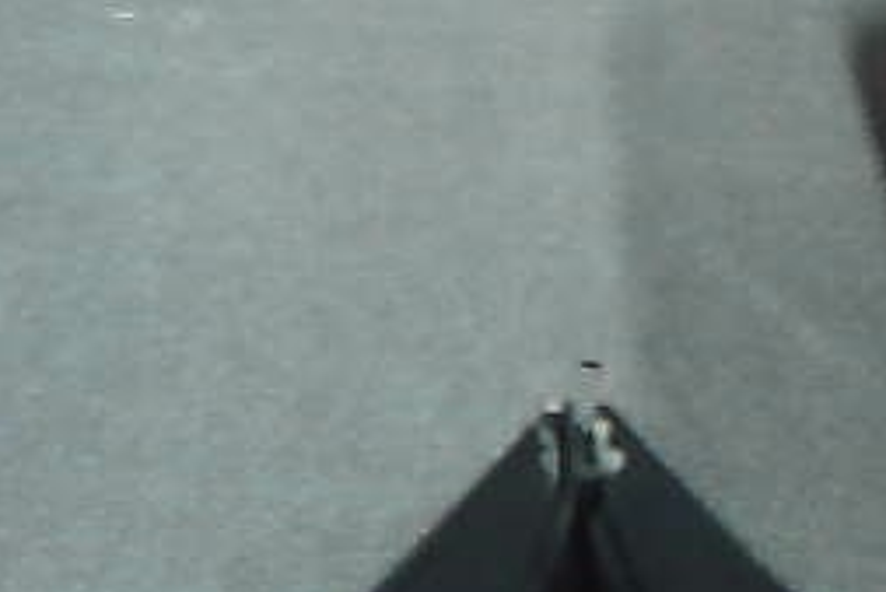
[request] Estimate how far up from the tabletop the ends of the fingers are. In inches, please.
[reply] The drop is 4.4 inches.
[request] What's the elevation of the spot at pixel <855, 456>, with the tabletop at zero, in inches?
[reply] Its height is 0.0 inches.
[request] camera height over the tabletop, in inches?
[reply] It's 8.1 inches up.
